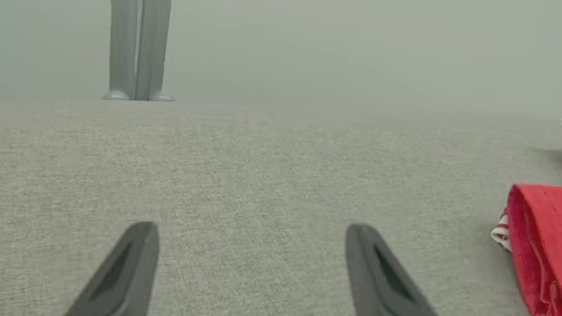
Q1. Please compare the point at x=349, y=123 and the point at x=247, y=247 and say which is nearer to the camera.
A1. Weighing the point at x=349, y=123 against the point at x=247, y=247 for camera distance, the nearer is the point at x=247, y=247.

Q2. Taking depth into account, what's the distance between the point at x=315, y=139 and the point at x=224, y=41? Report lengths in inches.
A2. The distance separating the point at x=315, y=139 and the point at x=224, y=41 is roughly 14.5 inches.

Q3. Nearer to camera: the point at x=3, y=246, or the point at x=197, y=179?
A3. Checking the point at x=3, y=246 against the point at x=197, y=179, the one with less depth is the point at x=3, y=246.

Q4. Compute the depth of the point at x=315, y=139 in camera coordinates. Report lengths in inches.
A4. The camera is separated from the point at x=315, y=139 by 15.2 inches.

